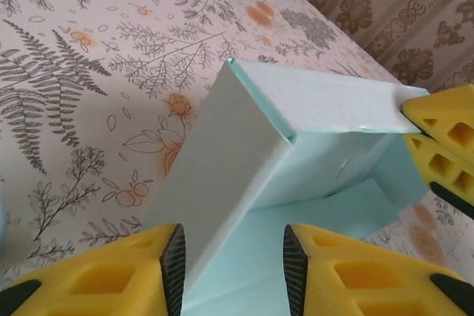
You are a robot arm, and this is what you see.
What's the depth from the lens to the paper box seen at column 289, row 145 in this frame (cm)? 9.7 centimetres.
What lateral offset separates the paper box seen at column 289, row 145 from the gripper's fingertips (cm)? 1.5 centimetres to the right.
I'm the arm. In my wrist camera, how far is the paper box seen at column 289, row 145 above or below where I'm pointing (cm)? 2.1 centimetres up.
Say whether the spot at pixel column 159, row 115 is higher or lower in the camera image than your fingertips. Higher.
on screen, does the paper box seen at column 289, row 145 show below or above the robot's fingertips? Above.
